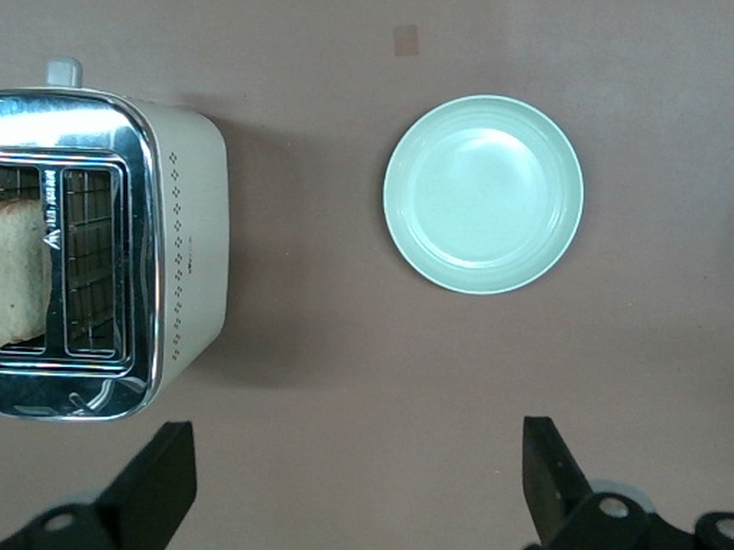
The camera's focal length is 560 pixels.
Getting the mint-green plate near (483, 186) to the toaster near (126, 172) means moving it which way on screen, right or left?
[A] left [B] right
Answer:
[A] left
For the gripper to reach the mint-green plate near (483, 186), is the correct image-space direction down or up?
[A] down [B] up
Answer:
[B] up
